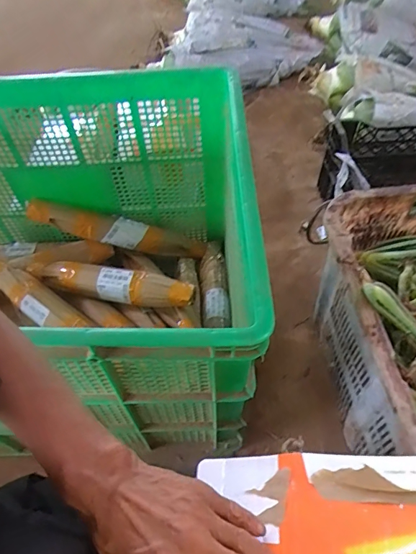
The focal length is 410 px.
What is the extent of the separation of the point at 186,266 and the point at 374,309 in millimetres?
515

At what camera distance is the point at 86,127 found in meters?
0.841

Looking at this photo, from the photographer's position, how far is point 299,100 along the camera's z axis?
4.560 feet

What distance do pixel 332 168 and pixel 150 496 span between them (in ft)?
3.131

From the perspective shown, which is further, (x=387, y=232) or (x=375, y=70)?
(x=375, y=70)

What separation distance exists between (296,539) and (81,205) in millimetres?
847

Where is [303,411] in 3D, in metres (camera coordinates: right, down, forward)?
(0.203, 0.286, 0.870)

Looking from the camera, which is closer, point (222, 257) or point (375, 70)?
point (222, 257)

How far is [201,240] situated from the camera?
1.072 meters

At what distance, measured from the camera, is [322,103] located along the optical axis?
135.8 centimetres

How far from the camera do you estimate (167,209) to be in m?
1.004

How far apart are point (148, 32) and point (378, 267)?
1403 millimetres

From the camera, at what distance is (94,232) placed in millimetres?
978

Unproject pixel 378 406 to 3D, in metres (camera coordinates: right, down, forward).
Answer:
(0.257, 0.196, 0.618)

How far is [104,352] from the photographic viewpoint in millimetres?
473

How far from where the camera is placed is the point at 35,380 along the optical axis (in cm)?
35.8

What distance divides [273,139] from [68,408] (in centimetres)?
117.0

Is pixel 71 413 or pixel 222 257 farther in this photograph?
pixel 222 257

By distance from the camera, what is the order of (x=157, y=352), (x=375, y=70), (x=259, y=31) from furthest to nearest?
1. (x=259, y=31)
2. (x=375, y=70)
3. (x=157, y=352)

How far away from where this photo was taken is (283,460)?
400 mm

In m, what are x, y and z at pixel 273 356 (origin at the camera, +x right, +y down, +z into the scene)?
(0.152, 0.186, 0.954)

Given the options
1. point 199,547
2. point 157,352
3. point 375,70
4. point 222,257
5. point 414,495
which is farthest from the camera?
point 375,70

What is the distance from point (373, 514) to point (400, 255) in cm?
45.6
